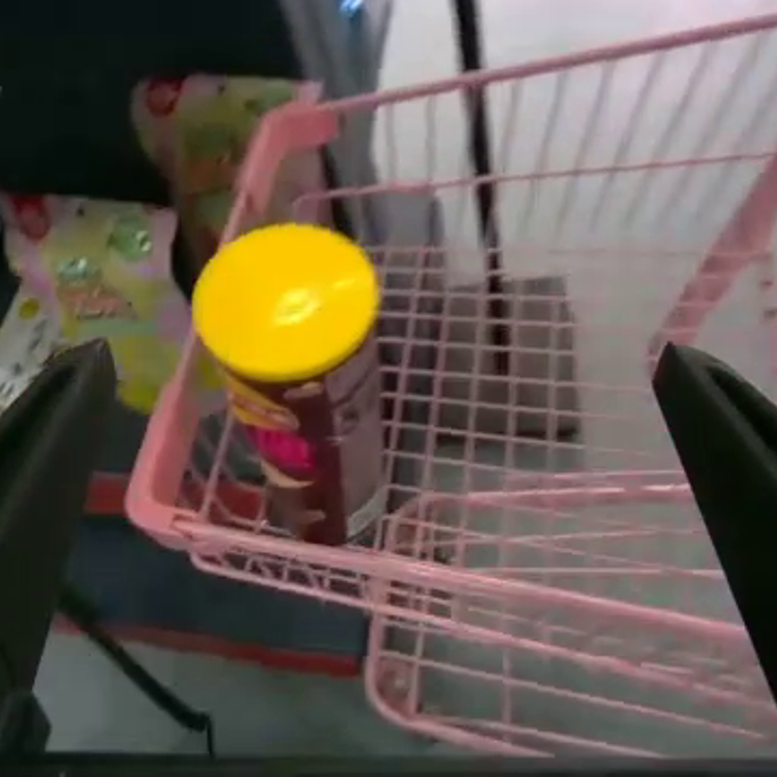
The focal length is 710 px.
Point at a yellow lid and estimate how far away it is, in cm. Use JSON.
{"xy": [285, 296], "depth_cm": 27.5}
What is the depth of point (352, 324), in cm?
26.7
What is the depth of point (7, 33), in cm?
60.7
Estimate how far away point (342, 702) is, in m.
0.980
